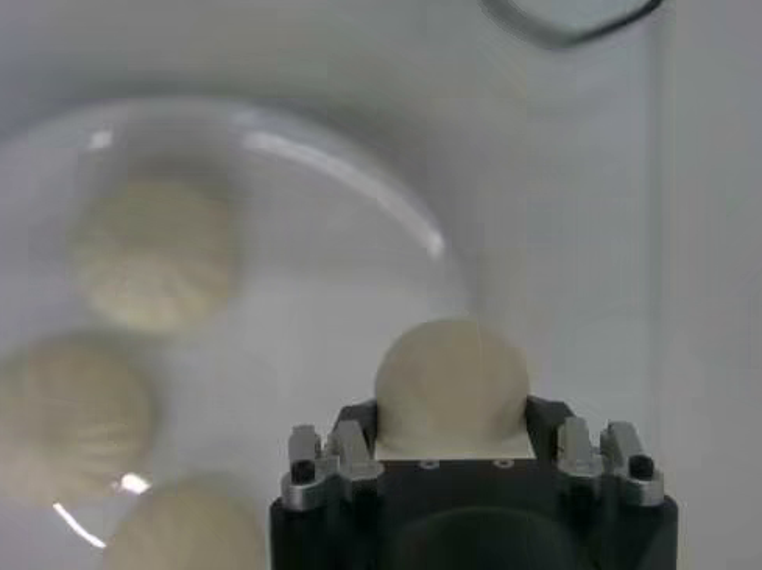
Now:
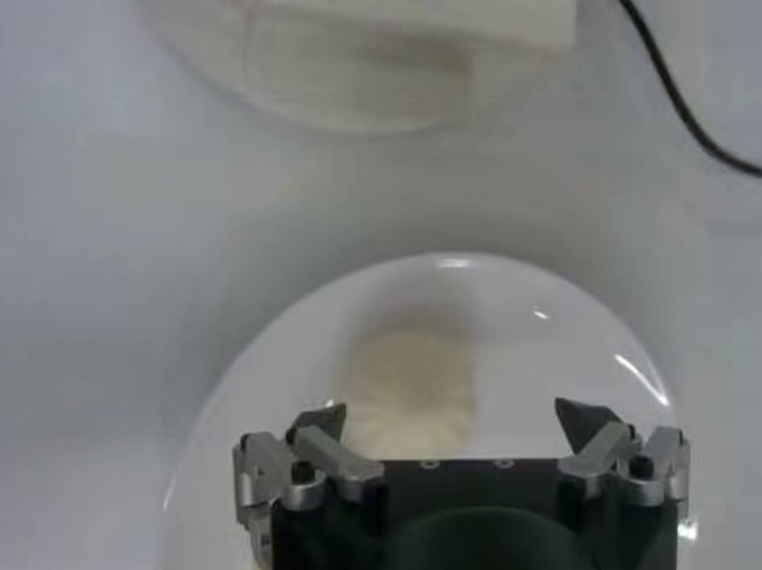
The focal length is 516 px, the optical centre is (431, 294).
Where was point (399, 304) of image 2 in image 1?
[149, 154]
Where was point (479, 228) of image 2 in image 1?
[259, 88]
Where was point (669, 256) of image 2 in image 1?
[478, 141]
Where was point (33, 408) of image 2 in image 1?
out of view
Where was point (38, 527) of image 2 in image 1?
out of view
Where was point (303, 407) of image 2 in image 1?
[27, 259]
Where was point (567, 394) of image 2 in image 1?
[349, 271]
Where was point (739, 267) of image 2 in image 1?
[555, 161]
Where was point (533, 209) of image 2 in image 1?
[325, 75]
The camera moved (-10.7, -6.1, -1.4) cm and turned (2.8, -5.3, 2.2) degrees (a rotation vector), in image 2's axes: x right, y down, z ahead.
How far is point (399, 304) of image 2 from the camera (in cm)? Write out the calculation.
In image 1: (149, 154)
Lens distortion: small
Corrected for the turn = (149, 154) rotated by (-2.8, 5.3, -2.2) degrees = (207, 196)
Parallax in x = 207 - 399 = -192 px
Pixels from centre = 207 - 431 = -224 px
Depth = (focal length × move right - pixels from centre × move ahead) / parallax = (516 × (-10.7) - (-224) × (-1.4)) / (-192) = (-5521.2 - 313.6) / (-192) = -5834.8 / (-192) = 30.4 cm
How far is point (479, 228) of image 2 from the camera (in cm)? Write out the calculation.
In image 1: (259, 88)
Lens distortion: small
Corrected for the turn = (259, 88) rotated by (-2.8, 5.3, -2.2) degrees = (306, 127)
Parallax in x = 306 - 479 = -173 px
Pixels from centre = 306 - 431 = -125 px
Depth = (focal length × move right - pixels from centre × move ahead) / parallax = (516 × (-10.7) - (-125) × (-1.4)) / (-173) = (-5521.2 - 175) / (-173) = -5696.2 / (-173) = 32.9 cm
